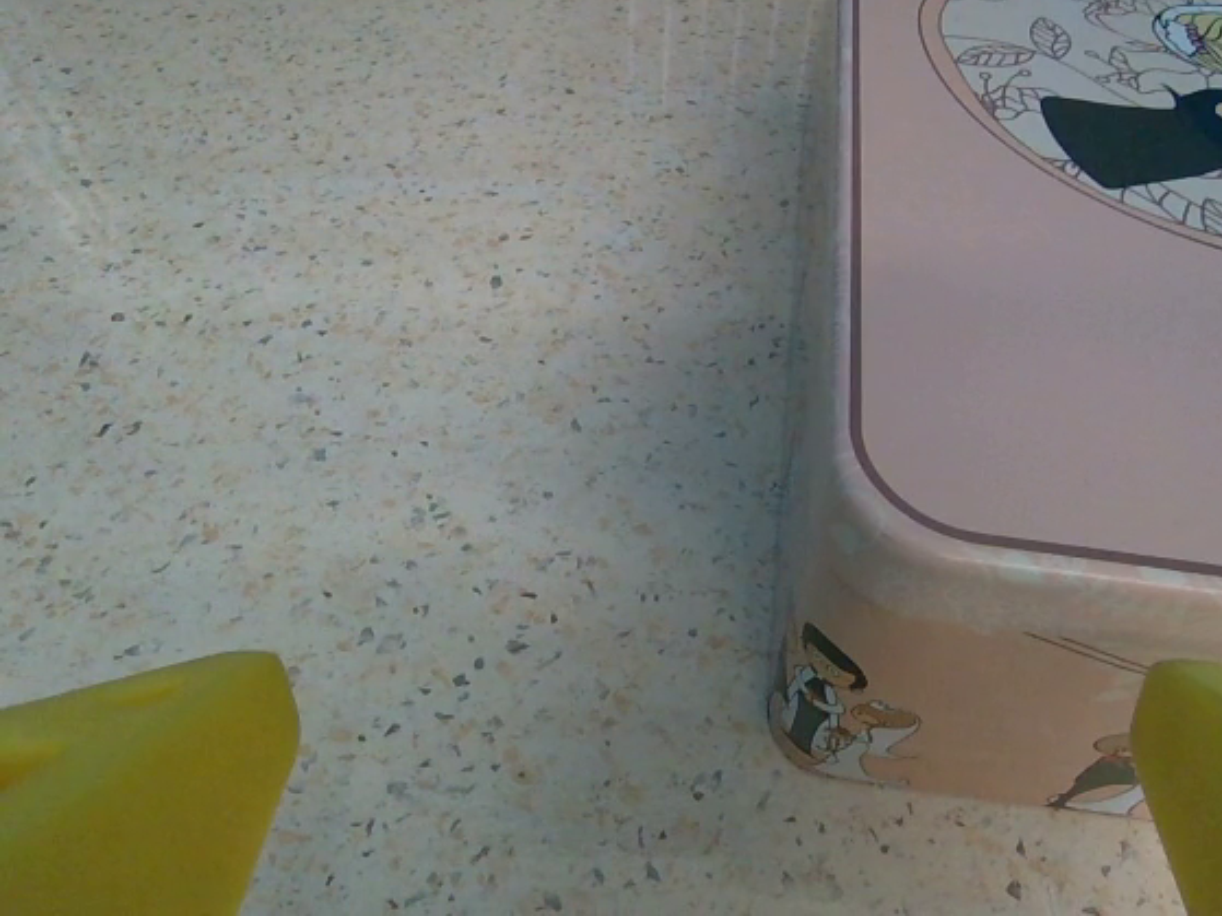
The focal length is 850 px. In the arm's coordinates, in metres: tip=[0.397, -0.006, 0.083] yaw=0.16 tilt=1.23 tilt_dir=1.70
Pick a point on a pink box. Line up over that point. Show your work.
Pink box: at (1096, 348)
Spot straight below the gripper: (679, 874)
Error right in the picture ≈ 0.051 m
Error up in the picture ≈ 0.045 m
Picture right, in the arm's axes = (cos(yaw), sin(yaw)) = (cos(0.16), sin(0.16)) = (0.987, 0.159)
Picture up, in the arm's axes = (-sin(yaw), cos(yaw)) = (-0.159, 0.987)
Move = error right × picture right + error up × picture up = 0.051 × (0.987, 0.159) + 0.045 × (-0.159, 0.987) = (0.043, 0.053) m
Goal = tip + move = (0.397, -0.006) + (0.043, 0.053) = (0.440, 0.047) m
Distance to move = √(0.043² + 0.053²) = 0.068 m
Lined up already (within 0.02 m)? 0.068 ≥ 0.02, so no
